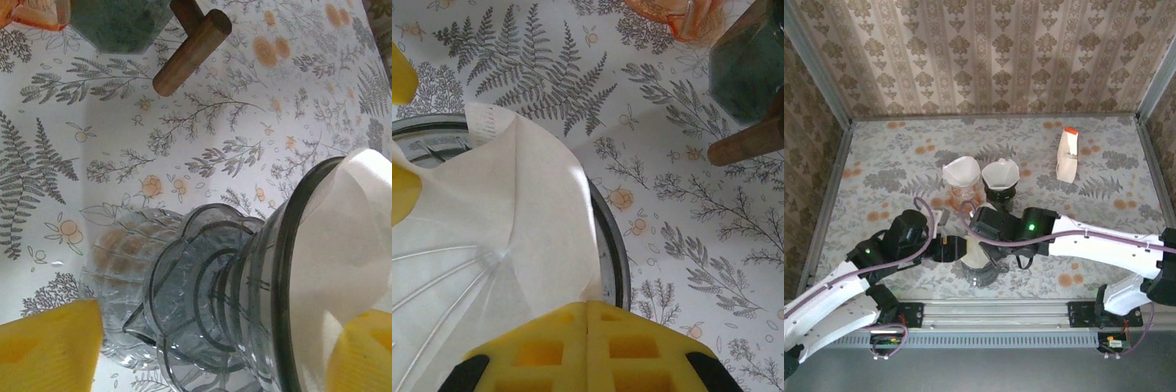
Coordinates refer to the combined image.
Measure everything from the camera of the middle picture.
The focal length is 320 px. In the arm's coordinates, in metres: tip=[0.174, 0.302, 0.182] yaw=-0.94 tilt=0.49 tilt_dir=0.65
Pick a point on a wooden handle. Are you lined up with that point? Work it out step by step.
Wooden handle: at (759, 135)
Where the gripper would land: (585, 249)
Error right in the picture ≈ 0.104 m
Error up in the picture ≈ 0.074 m
Picture right, in the arm's axes = (cos(yaw), sin(yaw)) = (cos(-0.94), sin(-0.94)) = (0.590, -0.808)
Picture up, in the arm's axes = (-sin(yaw), cos(yaw)) = (0.808, 0.590)
Move = error right × picture right + error up × picture up = 0.104 × (0.590, -0.808) + 0.074 × (0.808, 0.590) = (0.121, -0.040) m
Target = tip + move = (0.174, 0.302) + (0.121, -0.040) = (0.295, 0.262) m
Length of the move = √(0.121² + (-0.040)²) = 0.127 m
Lined up (within 0.02 m)? 0.127 ≥ 0.02, so no
